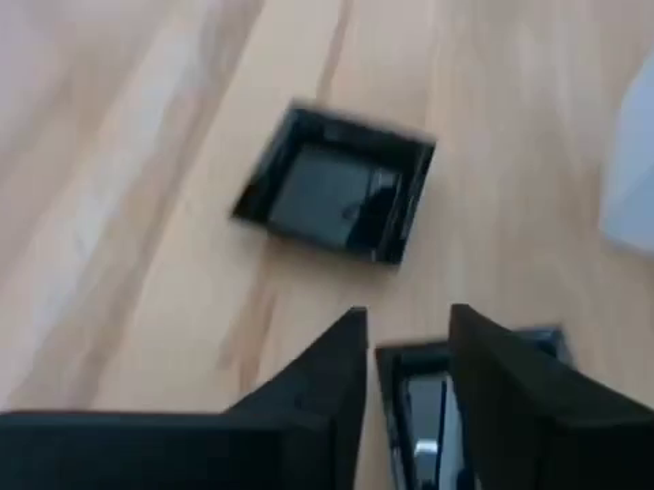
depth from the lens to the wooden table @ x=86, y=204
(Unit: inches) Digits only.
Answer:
6.9
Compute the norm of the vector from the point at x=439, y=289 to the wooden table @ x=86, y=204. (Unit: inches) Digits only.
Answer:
5.4
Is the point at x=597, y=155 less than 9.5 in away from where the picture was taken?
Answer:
yes
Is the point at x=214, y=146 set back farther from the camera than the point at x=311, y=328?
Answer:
yes
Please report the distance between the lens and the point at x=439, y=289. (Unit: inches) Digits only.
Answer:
6.3
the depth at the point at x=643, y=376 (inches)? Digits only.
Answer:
5.7
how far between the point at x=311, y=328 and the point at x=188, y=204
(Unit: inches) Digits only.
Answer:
2.8
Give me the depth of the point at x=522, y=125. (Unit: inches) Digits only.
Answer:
7.9
